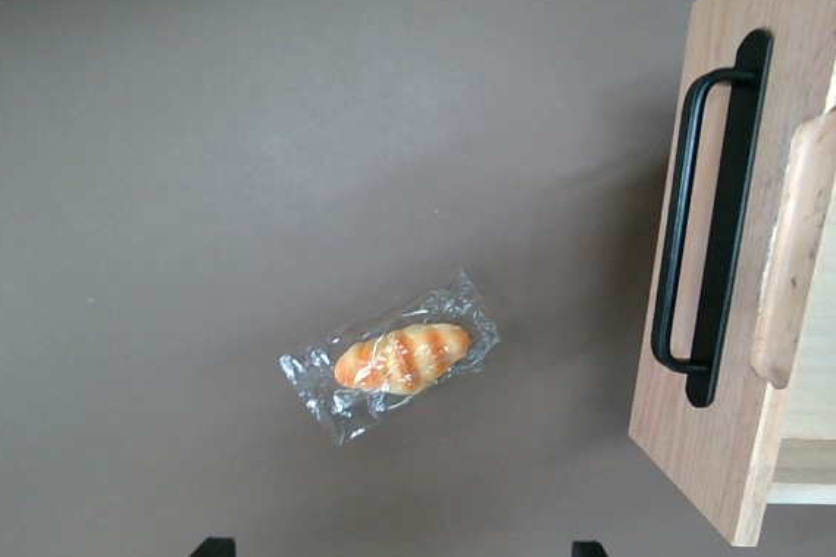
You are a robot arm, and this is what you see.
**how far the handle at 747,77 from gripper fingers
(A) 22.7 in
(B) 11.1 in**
B

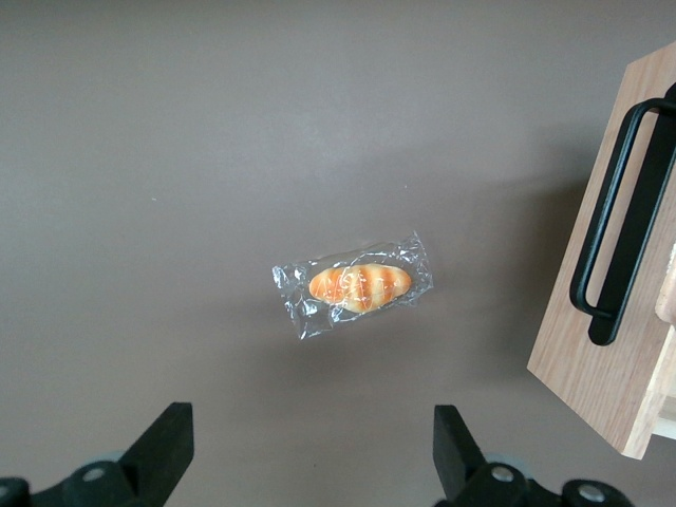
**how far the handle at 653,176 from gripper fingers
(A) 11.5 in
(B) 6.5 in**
A

